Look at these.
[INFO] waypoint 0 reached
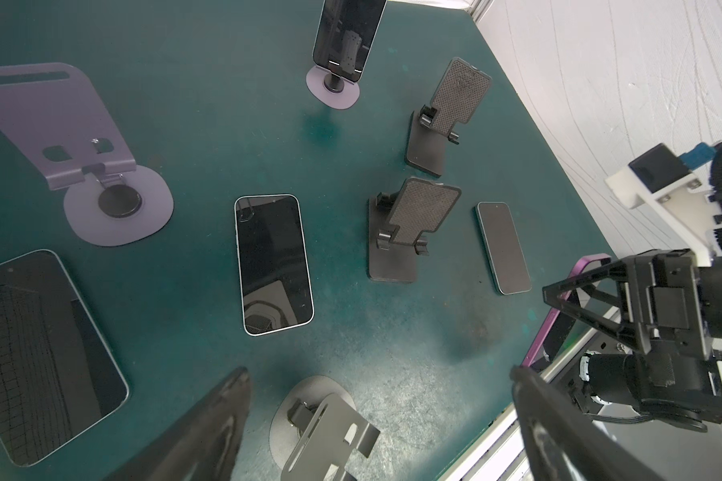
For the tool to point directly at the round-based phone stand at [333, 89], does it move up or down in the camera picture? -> Up.
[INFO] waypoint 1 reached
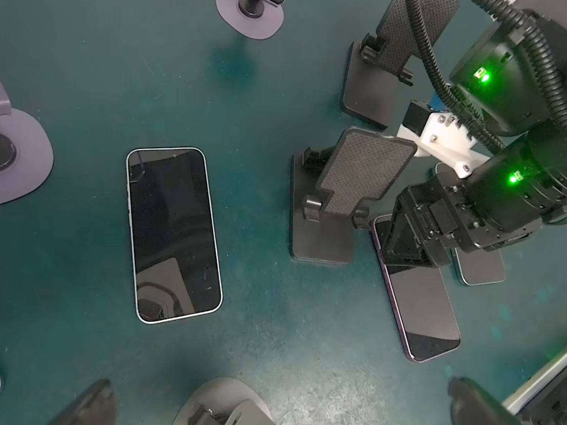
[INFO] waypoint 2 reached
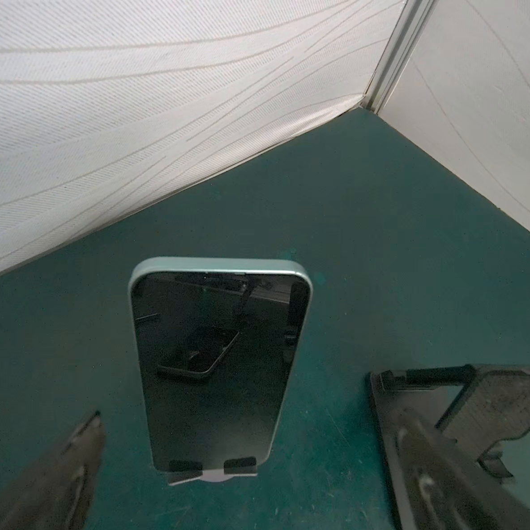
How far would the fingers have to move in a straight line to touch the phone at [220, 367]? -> 46mm.
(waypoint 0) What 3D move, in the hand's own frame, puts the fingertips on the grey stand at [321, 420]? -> 41mm to the left, 114mm down and 56mm forward.
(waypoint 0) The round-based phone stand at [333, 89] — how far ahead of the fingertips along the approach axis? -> 418mm.
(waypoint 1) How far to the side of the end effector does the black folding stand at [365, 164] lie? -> 75mm to the right.
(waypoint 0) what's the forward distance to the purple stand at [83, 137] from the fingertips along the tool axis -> 165mm.
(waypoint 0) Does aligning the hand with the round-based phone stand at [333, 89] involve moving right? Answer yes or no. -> No.
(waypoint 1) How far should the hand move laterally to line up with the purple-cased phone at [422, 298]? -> 160mm to the right.
